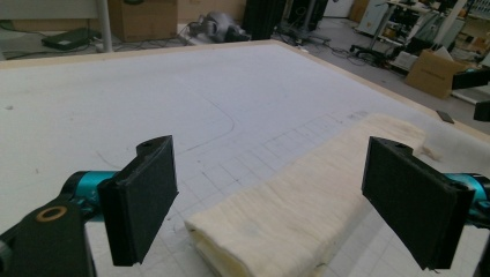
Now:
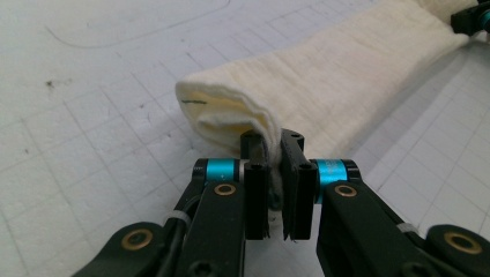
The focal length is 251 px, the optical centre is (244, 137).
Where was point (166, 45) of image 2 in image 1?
[187, 166]
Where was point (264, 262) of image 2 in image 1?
out of view
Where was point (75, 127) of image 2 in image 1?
hidden
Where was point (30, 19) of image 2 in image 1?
[86, 145]
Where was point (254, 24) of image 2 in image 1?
[252, 146]
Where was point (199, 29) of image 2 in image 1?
[211, 151]
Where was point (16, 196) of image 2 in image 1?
out of view
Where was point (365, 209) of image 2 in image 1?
on the gripper
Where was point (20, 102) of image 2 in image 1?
hidden
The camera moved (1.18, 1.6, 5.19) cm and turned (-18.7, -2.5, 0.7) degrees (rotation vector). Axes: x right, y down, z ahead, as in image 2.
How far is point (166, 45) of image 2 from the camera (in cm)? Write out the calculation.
In image 1: (187, 166)
Lens distortion: small
With the camera's turn undone = (187, 166) rotated by (18.7, 2.5, -0.7) degrees = (198, 84)
Parallax in y = 84 - 45 = 39 px
Pixels from centre = 84 - 137 = -53 px
Depth = (focal length * move down - pixels from centre * move ahead) / parallax = (251 * 1.6 - (-53) * 5.19) / 39 = (401.6 - (-275.07)) / 39 = 676.67 / 39 = 17.4 cm
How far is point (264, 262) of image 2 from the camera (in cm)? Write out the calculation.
In image 1: out of view, so can't triangulate
Depth: about 10.6 cm
